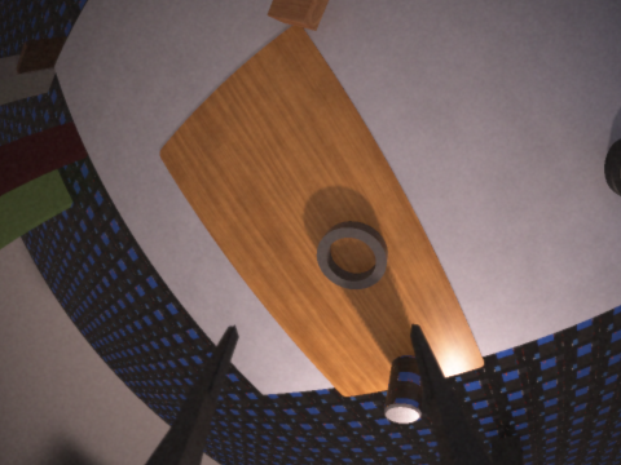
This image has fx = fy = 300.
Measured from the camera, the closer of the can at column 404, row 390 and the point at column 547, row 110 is the point at column 547, row 110.
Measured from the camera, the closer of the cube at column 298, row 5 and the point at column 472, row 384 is the cube at column 298, row 5.
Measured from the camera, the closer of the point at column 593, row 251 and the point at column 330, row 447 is the point at column 593, row 251.
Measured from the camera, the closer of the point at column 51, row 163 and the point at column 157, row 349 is the point at column 51, row 163.
